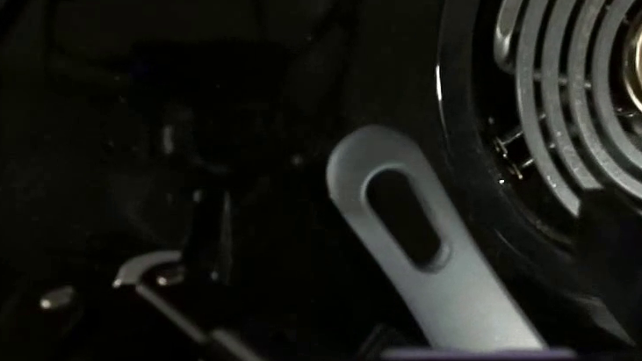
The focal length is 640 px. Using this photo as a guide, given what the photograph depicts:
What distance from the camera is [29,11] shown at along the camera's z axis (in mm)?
251

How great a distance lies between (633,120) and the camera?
30.5 cm

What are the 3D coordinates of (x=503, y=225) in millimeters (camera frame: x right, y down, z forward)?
(85, 21, 306)

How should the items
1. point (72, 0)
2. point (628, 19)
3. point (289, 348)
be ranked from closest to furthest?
point (289, 348)
point (72, 0)
point (628, 19)

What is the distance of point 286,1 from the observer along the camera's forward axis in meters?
0.272

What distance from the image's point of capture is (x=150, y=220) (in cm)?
27.5

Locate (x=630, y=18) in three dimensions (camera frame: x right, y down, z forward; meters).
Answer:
(0.140, -0.074, 0.298)

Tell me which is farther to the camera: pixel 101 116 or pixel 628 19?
pixel 628 19

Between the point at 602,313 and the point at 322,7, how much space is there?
0.204 m

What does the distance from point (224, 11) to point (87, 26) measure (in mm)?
56

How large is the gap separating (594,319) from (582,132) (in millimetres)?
98

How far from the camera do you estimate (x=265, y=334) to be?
93 mm

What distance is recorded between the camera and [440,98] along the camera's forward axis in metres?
0.291

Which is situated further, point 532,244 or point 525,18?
point 532,244

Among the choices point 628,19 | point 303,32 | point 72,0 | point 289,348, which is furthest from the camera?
point 628,19

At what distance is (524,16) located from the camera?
28.5 cm

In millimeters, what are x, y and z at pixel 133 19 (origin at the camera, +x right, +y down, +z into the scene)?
(-77, -67, 260)

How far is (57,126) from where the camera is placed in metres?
0.261

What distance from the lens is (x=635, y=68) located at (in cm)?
29.9

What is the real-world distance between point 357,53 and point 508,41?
0.221ft

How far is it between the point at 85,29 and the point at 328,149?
0.375ft

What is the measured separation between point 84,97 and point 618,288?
0.681ft
